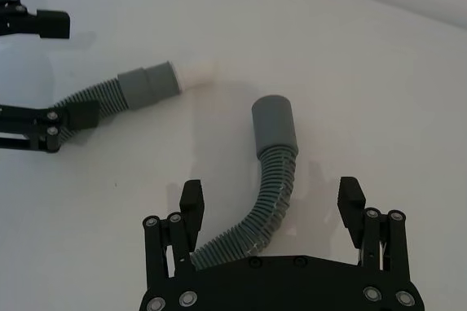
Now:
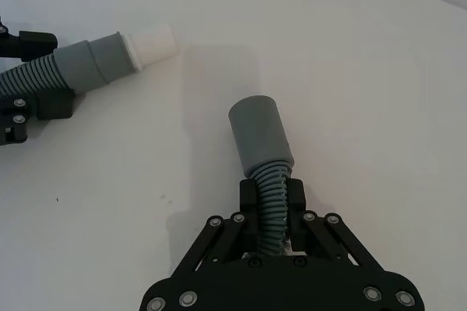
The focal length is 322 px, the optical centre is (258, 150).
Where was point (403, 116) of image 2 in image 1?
[391, 112]
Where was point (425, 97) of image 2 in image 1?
[410, 96]
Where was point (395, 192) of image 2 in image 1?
[388, 172]
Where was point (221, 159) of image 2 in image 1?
[244, 150]
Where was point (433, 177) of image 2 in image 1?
[419, 160]
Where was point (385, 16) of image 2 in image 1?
[374, 33]
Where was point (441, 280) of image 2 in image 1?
[429, 242]
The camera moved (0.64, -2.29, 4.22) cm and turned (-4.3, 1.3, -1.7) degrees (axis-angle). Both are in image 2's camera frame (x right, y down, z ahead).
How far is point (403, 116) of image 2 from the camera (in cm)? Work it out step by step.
Match in image 1: (391, 112)
Lens distortion: small
Corrected for the turn = (391, 112) rotated by (4.3, -1.3, 1.7) degrees = (385, 92)
Shift in y = 92 - 116 = -24 px
Pixels from centre = 92 - 150 = -58 px
Depth = (focal length * move down - pixels from centre * move ahead) / shift = (322 * (-2.29) - (-58) * 4.22) / (-24) = (-737.38 - (-244.76)) / (-24) = -492.62 / (-24) = 20.5 cm
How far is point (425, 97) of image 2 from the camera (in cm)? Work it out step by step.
Match in image 1: (410, 96)
Lens distortion: small
Corrected for the turn = (410, 96) rotated by (4.3, -1.3, 1.7) degrees = (405, 76)
Shift in y = 76 - 97 = -21 px
Pixels from centre = 76 - 150 = -74 px
Depth = (focal length * move down - pixels from centre * move ahead) / shift = (322 * (-2.29) - (-74) * 4.22) / (-21) = (-737.38 - (-312.28)) / (-21) = -425.1 / (-21) = 20.2 cm
